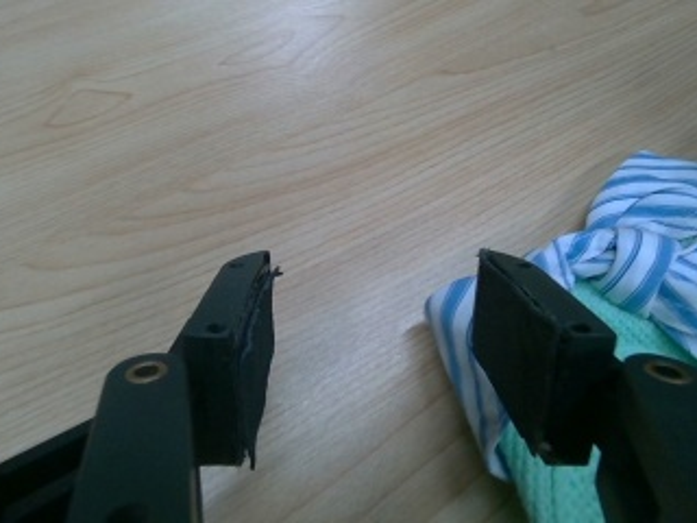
camera to the striped collar at pixel (x=671, y=242) distance pls
In metres, please.
=> around 0.148 meters
Estimate depth: the point at (x=107, y=96). In metres, please.
=> around 0.171 meters
distance from camera to the point at (x=25, y=127) (metres)?
=> around 0.160 meters
Give the depth of the point at (x=406, y=177) relative to the camera. In metres, please.
=> around 0.171 meters
